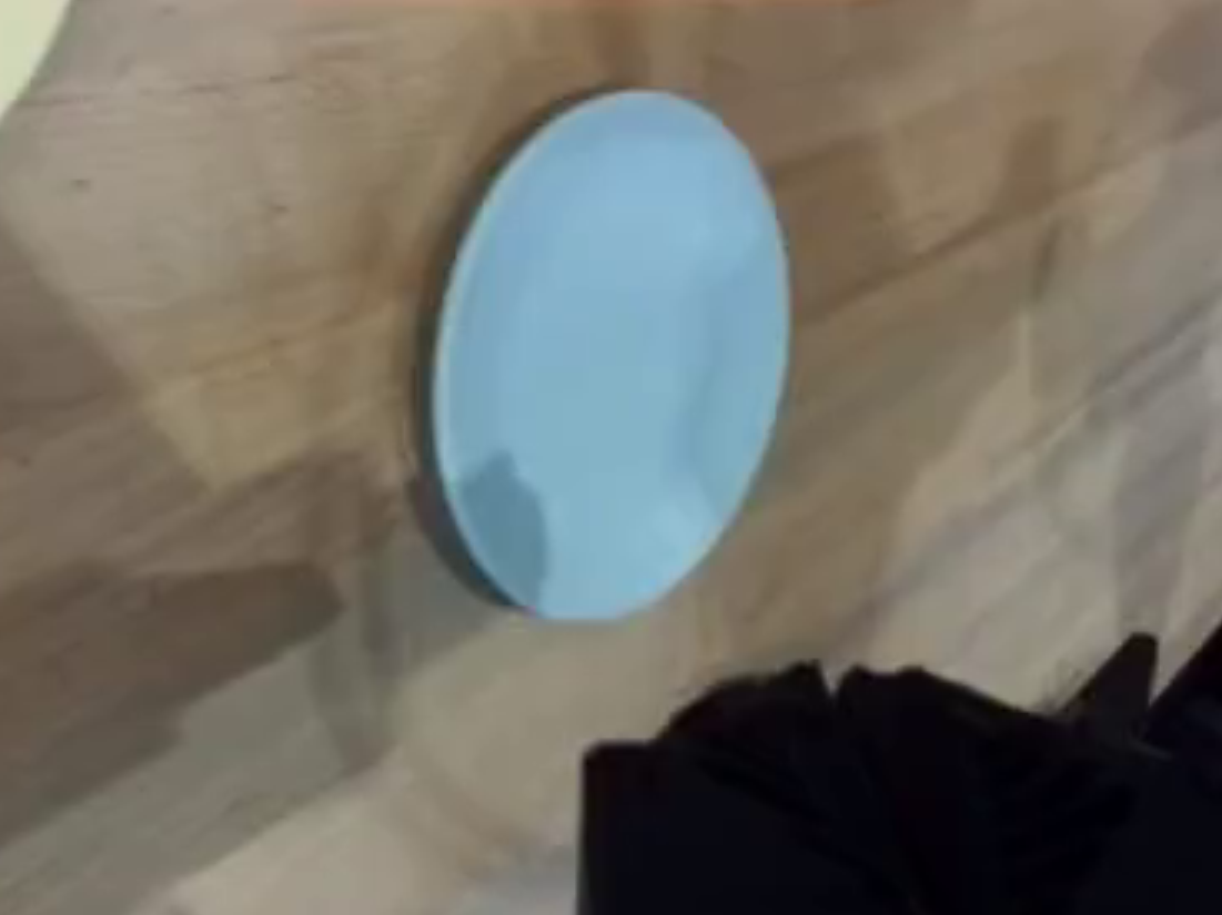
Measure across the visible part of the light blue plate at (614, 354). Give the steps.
True size ≈ 11.2 cm
Edge pixels: (597, 618), (611, 95)
Size in the image = √((611 − 597)² + (618 − 95)²) = 523 px
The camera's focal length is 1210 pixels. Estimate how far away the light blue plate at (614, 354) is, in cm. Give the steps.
Distance = focal length × true size ÷ size in the image = 1210 × 11.2 ÷ 523 = 25.9 cm
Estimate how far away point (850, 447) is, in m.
0.36
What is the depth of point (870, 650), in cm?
40.6
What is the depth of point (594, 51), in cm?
24.6
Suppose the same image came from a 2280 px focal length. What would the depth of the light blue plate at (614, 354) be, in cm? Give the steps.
Distance = focal length × true size ÷ size in the image = 2280 × 11.2 ÷ 523 = 48.8 cm
